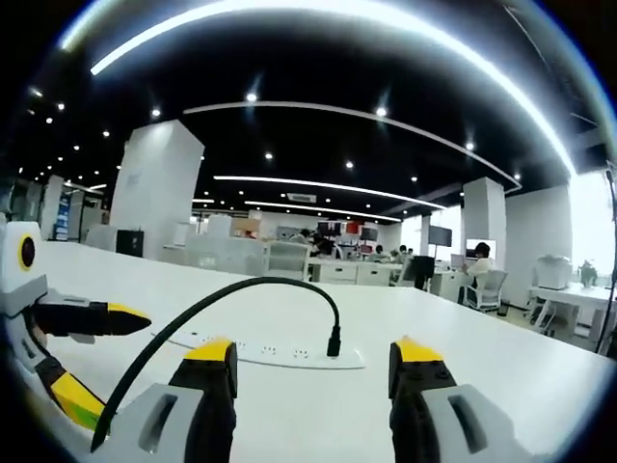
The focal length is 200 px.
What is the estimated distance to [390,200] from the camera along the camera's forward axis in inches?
196.39

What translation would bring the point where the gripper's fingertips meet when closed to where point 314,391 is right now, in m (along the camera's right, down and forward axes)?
(-0.007, 0.098, 0.046)

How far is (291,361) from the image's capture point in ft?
0.75

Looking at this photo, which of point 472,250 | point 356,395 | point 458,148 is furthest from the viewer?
point 472,250

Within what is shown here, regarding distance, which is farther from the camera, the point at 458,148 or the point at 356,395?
the point at 458,148

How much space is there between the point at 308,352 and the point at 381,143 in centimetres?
376.1

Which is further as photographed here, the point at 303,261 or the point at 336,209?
the point at 336,209

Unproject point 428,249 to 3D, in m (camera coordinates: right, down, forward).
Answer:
(3.395, 0.142, 5.209)

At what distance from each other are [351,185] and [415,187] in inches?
67.67

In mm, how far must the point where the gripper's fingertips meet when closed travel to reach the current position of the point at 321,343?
192

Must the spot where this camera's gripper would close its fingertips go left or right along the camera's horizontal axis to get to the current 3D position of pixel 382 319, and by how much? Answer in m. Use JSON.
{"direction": "right", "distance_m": 0.150}

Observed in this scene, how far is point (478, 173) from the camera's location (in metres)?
3.08

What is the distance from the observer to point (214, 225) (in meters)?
2.12

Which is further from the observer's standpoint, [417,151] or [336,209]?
[336,209]

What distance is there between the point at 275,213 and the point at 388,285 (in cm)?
370.9

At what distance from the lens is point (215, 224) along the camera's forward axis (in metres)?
2.12

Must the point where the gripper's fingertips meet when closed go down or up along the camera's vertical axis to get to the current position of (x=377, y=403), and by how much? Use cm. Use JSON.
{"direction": "down", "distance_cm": 10.4}

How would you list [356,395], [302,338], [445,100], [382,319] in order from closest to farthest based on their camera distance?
[356,395], [302,338], [382,319], [445,100]

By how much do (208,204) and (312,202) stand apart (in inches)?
107.23

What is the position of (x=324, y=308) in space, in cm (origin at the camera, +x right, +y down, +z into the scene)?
(3.4, 16.0, 49.4)

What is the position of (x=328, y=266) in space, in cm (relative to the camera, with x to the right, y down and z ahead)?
(18.7, 24.0, 218.3)

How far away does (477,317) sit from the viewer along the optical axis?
39.4 centimetres

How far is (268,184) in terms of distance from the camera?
4734 mm

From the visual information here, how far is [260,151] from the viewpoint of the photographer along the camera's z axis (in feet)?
12.69

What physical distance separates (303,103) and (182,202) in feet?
7.45

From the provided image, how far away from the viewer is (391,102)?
2099 millimetres

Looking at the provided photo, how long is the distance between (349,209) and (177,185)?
3.98 m
